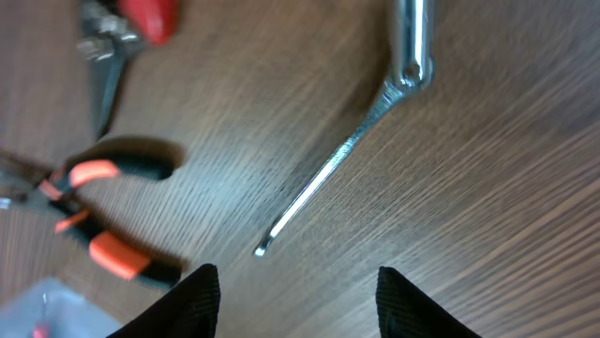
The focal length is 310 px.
<question>whether the spot at (x=140, y=172) is farther from the viewer than the spot at (x=585, y=100)
Answer yes or no.</question>
<answer>Yes</answer>
<question>0.5 meters — is the spot at (x=290, y=271) closer than that to the camera? Answer yes or no.</question>
<answer>Yes</answer>
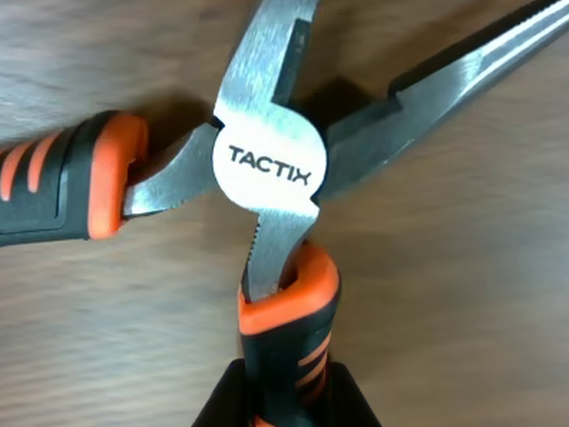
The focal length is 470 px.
<question>0.08 meters — is the spot at (x=144, y=387) closer than that to the camera? Answer yes or no.</question>
<answer>No</answer>
